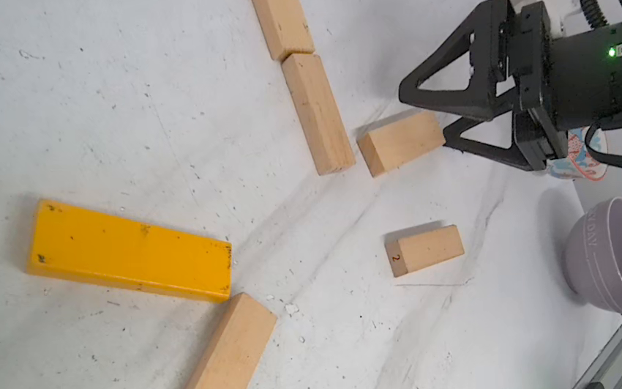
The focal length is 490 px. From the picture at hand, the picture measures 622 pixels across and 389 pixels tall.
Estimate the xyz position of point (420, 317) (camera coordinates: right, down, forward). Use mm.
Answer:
(84, 88, 360)

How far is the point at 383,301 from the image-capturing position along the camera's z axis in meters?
0.343

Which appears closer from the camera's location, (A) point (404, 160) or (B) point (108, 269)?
(B) point (108, 269)

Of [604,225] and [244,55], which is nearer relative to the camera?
[244,55]

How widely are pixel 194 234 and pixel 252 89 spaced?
4.13 inches

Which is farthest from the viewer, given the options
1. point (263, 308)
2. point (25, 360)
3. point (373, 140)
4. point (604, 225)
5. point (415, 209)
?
point (604, 225)

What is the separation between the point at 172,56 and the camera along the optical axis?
12.03 inches

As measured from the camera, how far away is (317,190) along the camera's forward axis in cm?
34.1

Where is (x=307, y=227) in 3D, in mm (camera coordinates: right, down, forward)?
(-1, 22, 323)

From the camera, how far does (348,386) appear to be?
0.298 meters

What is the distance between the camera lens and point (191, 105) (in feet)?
0.988

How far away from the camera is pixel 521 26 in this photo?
329 millimetres

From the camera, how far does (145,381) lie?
9.03 inches

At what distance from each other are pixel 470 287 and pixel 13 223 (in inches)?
13.06

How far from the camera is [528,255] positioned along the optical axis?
19.16 inches

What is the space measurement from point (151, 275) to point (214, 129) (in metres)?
0.101

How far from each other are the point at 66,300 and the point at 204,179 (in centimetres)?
9.8

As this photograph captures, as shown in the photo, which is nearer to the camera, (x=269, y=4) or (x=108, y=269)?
(x=108, y=269)

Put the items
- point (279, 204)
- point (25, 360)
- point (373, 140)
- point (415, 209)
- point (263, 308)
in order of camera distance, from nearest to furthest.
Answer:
point (25, 360), point (263, 308), point (279, 204), point (373, 140), point (415, 209)

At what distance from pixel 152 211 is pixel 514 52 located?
0.779 feet

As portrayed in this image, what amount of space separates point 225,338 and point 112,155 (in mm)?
103

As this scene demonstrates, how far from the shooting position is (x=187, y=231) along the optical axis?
272 mm

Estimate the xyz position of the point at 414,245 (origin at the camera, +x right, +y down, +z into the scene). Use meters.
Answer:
(0.078, 0.037, 0.362)
